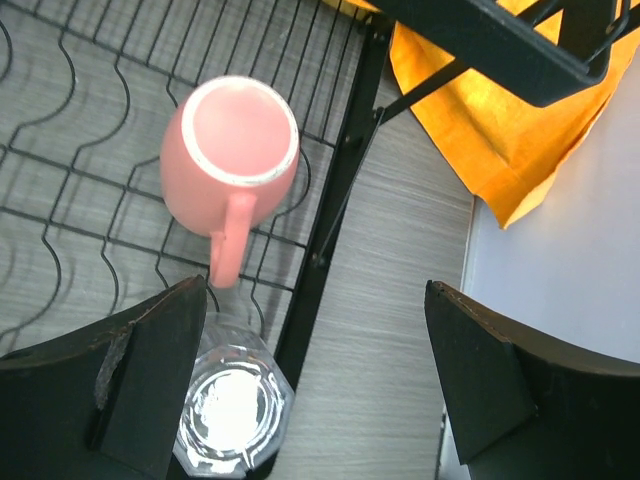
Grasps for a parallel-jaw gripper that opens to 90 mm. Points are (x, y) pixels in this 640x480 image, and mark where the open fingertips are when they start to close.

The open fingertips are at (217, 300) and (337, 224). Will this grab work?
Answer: No

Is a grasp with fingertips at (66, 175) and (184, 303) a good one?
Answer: No

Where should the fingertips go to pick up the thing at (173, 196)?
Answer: [[158, 199], [302, 148]]

